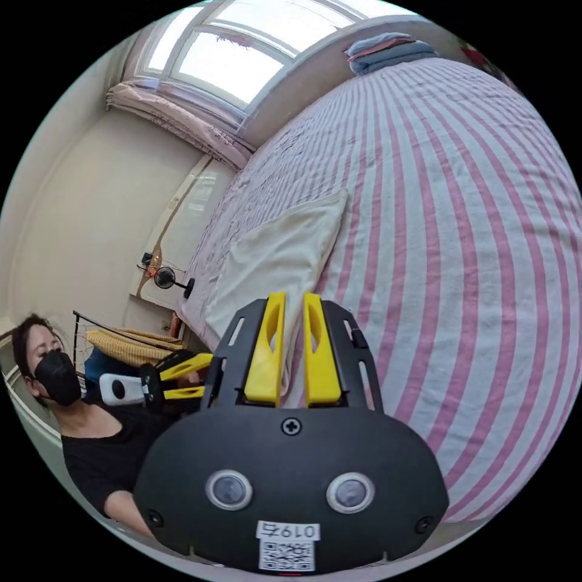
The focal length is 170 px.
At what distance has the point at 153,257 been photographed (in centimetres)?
155.7

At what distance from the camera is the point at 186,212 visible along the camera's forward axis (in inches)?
68.85

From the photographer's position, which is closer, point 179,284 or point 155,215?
point 179,284

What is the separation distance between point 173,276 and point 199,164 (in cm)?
175.7

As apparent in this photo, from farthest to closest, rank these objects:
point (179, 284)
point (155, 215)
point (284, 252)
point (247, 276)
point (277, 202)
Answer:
1. point (155, 215)
2. point (179, 284)
3. point (277, 202)
4. point (247, 276)
5. point (284, 252)

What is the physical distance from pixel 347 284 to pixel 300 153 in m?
0.709

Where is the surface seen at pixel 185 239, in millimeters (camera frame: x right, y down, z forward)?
(-1297, -673, 1769)

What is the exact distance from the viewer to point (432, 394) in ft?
0.359

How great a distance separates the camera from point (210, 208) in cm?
191.9

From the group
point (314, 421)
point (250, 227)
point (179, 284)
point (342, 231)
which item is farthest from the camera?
point (179, 284)

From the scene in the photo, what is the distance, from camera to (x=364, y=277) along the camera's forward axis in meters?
0.220

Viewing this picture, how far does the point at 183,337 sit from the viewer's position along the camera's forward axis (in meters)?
1.460

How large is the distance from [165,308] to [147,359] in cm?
122.9

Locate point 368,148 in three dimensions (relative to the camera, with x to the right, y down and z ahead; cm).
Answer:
(17.5, -33.7, 28.5)

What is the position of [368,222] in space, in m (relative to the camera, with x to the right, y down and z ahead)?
(0.120, -0.113, 0.238)

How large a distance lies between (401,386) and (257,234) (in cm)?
51.1

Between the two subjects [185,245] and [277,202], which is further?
[185,245]

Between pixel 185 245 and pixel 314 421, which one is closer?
pixel 314 421

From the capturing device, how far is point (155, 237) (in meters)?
1.561

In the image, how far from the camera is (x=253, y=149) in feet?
6.082

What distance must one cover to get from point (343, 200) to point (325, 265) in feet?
0.423

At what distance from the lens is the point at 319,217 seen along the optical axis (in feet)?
1.028

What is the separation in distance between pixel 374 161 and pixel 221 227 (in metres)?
1.318
